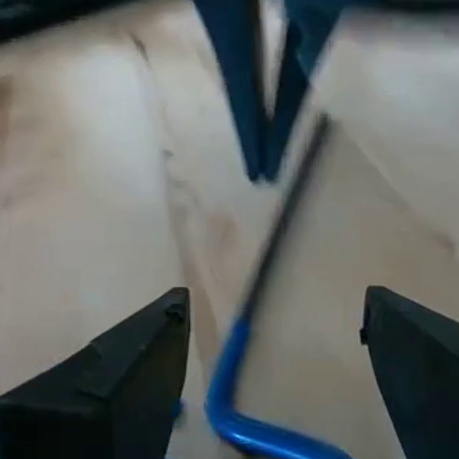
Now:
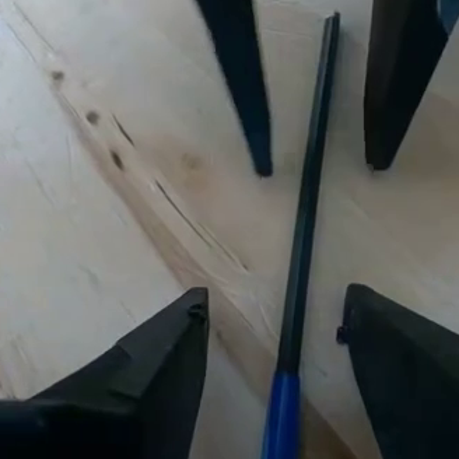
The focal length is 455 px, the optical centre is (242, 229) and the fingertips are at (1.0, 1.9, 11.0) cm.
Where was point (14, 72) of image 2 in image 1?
[143, 146]
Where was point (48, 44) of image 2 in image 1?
[169, 131]
